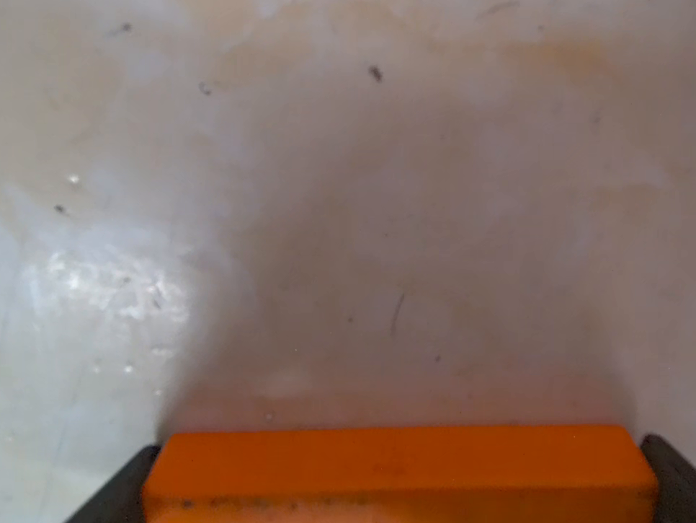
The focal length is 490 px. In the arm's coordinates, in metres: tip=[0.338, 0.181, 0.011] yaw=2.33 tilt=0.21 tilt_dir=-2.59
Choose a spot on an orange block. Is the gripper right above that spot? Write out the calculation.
Orange block: at (393, 519)
Where the gripper would land: (383, 482)
Offset right in the image ≈ 0.001 m
Offset up in the image ≈ 0.004 m
Image right, in the arm's axes = (cos(yaw), sin(yaw)) = (cos(2.33), sin(2.33)) = (-0.688, 0.725)
Image up, in the arm's axes = (-sin(yaw), cos(yaw)) = (-0.725, -0.688)
Move = offset right × image right + offset up × image up = 0.001 × (-0.688, 0.725) + 0.004 × (-0.725, -0.688) = (-0.004, -0.002) m
New position = tip + move = (0.338, 0.181) + (-0.004, -0.002) = (0.334, 0.179) m
Length of the move = √((-0.004)² + (-0.002)²) = 0.004 m
Lined up (within 0.02 m)? 0.004 < 0.02, so yes
